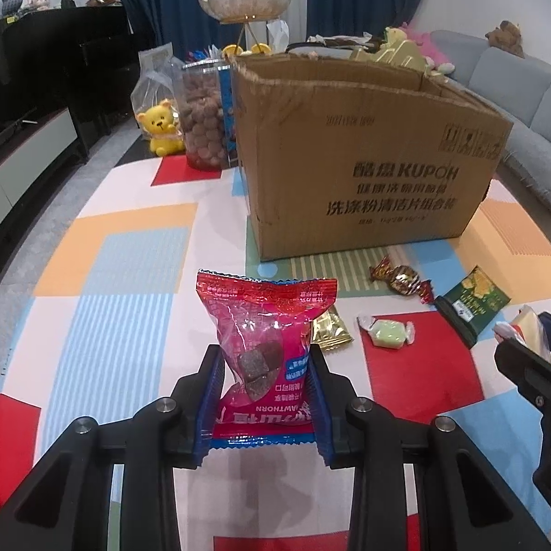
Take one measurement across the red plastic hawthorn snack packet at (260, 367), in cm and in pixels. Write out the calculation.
Actual span ≈ 5.4 cm
Opposite edges: (257, 424), (267, 281)
Span in the image = √((267 - 257)² + (424 - 281)²) = 143 px
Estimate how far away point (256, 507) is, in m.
0.13
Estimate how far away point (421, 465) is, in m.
0.06
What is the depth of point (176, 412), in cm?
7.3
